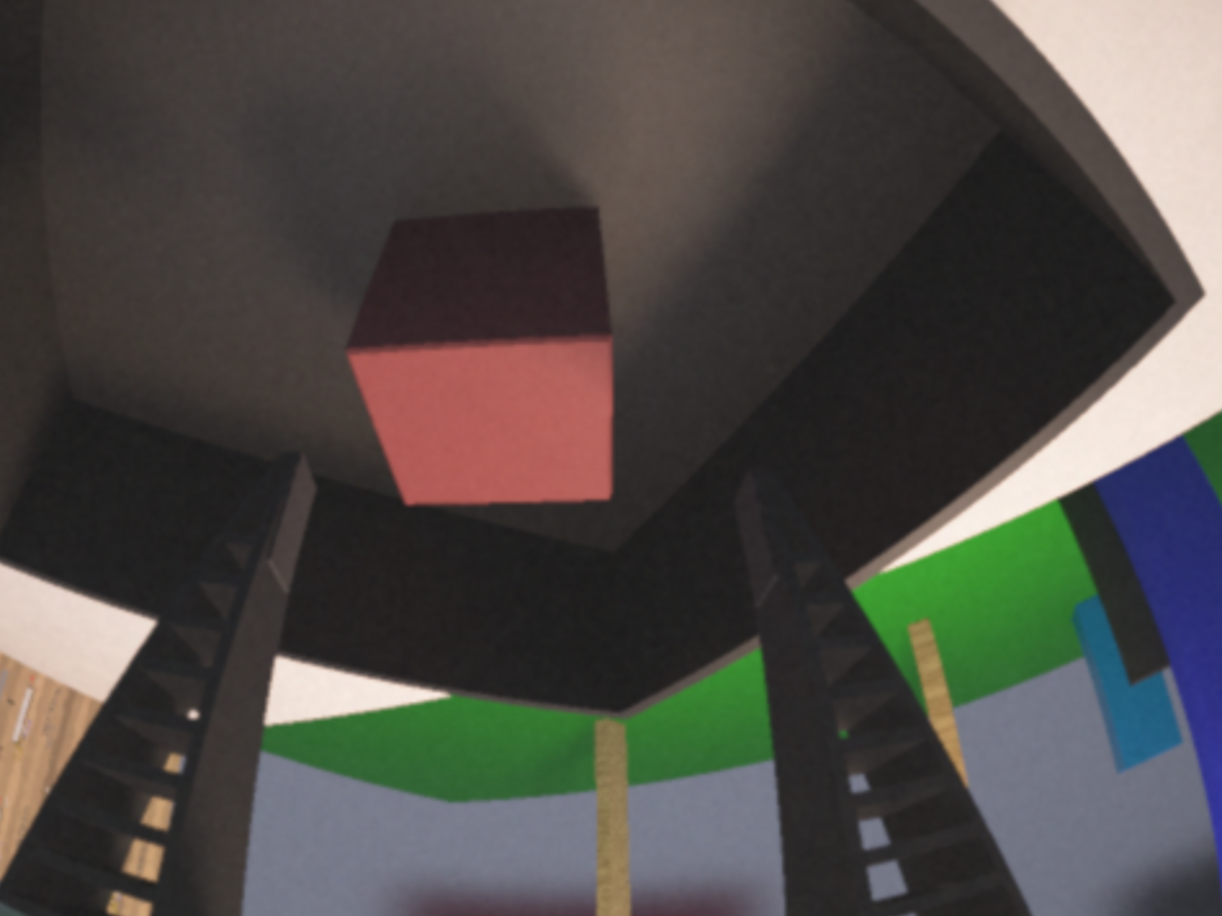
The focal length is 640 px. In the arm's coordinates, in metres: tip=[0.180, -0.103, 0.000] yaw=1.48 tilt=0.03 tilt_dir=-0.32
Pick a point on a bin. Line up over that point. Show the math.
Bin: at (425, 57)
Going straight down, the gripper lands at: (527, 441)
Gap right in the image ≈ -0.027 m
Gap up in the image ≈ 0.070 m
Image right, in the arm's axes = (cos(yaw), sin(yaw)) = (cos(1.48), sin(1.48)) = (0.091, 0.996)
Image up, in the arm's axes = (-sin(yaw), cos(yaw)) = (-0.996, 0.091)
Move = gap right × image right + gap up × image up = -0.027 × (0.091, 0.996) + 0.070 × (-0.996, 0.091) = (-0.072, -0.021) m
Target = tip + move = (0.180, -0.103) + (-0.072, -0.021) = (0.108, -0.124) m
Distance to move = √((-0.072)² + (-0.021)²) = 0.075 m
Lined up already (within 0.02 m)? 0.075 ≥ 0.02, so no
